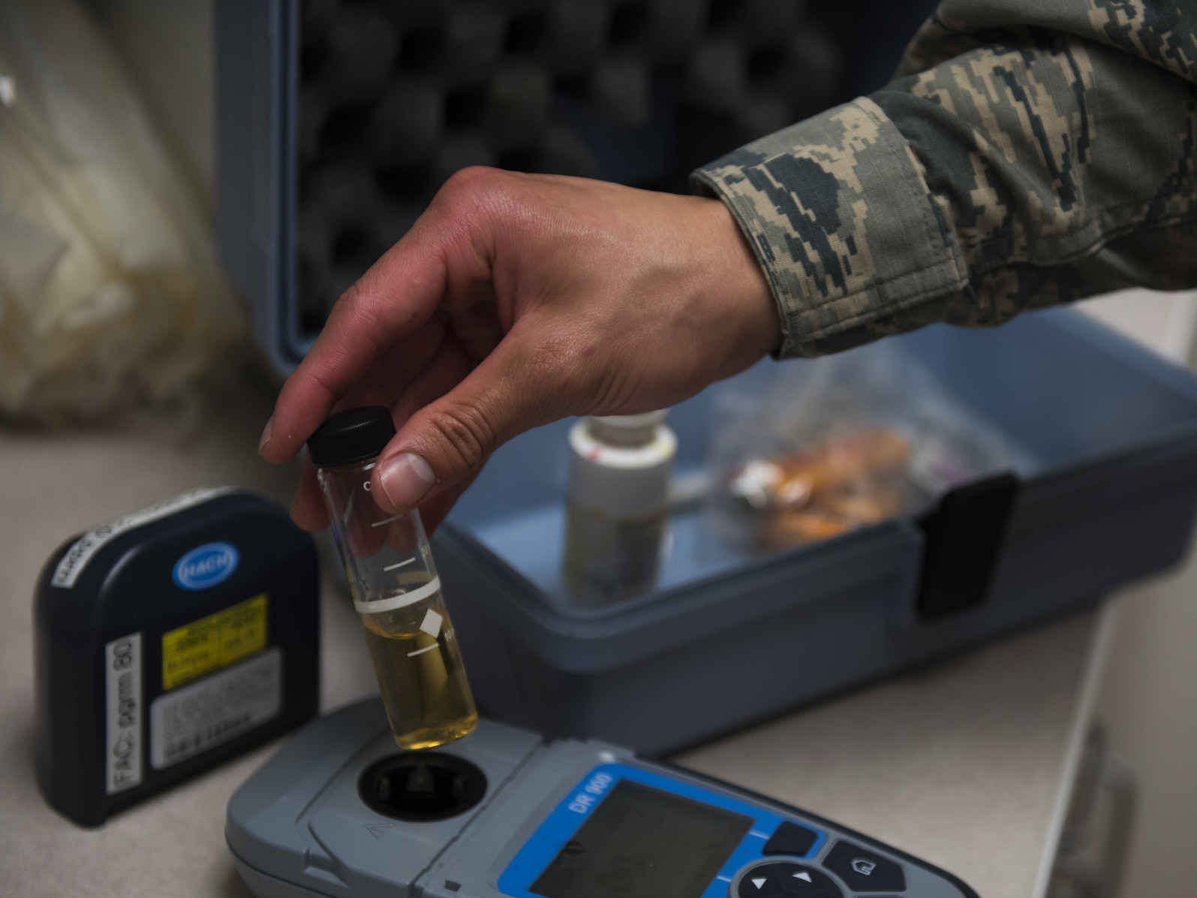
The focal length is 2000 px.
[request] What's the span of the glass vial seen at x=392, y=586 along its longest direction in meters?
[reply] 0.104 metres.
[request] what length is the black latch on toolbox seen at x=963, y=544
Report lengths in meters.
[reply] 0.058 metres.
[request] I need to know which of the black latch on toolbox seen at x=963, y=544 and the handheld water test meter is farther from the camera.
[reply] The black latch on toolbox.
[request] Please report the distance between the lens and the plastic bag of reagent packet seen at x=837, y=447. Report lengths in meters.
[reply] 0.840 metres.
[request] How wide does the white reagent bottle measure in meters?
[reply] 0.035 metres.
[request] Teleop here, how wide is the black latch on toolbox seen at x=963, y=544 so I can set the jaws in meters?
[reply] 0.032 metres.
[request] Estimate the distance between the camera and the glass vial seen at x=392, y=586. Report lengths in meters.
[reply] 0.605 metres.
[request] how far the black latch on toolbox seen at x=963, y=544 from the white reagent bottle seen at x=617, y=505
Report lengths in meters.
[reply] 0.126 metres.
